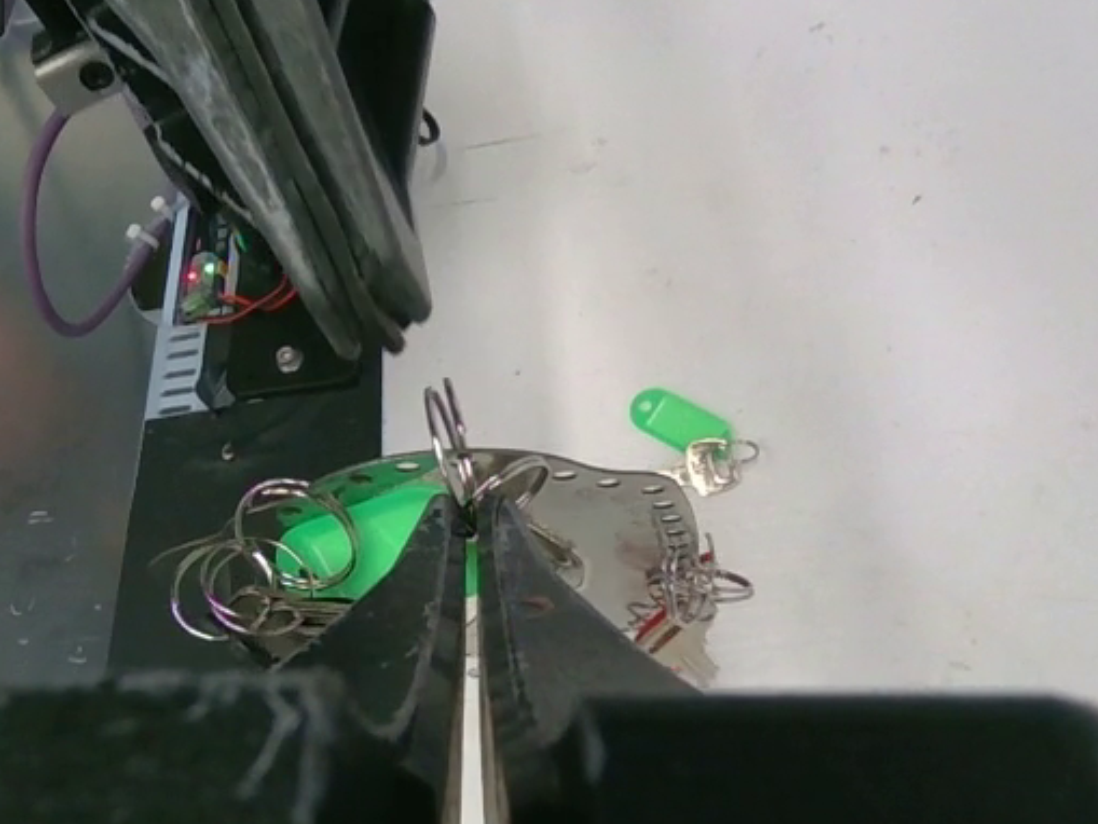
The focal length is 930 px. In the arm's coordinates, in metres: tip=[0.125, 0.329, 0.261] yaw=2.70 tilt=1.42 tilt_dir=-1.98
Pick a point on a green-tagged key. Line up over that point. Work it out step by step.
Green-tagged key: pixel (661, 410)
Where the gripper would land: (600, 767)
Gap right in the picture ≈ 0.037 m
Gap up in the picture ≈ 0.151 m
Picture right, in the arm's axes = (cos(yaw), sin(yaw)) = (cos(2.70), sin(2.70)) = (-0.904, 0.427)
Picture up, in the arm's axes = (-sin(yaw), cos(yaw)) = (-0.427, -0.904)
Move = gap right × picture right + gap up × picture up = 0.037 × (-0.904, 0.427) + 0.151 × (-0.427, -0.904) = (-0.098, -0.121) m
Target = tip + move = (0.125, 0.329) + (-0.098, -0.121) = (0.027, 0.208) m
Distance to move = √((-0.098)² + (-0.121)²) = 0.156 m
Lined up before the move (within 0.02 m)? 0.156 ≥ 0.02, so no
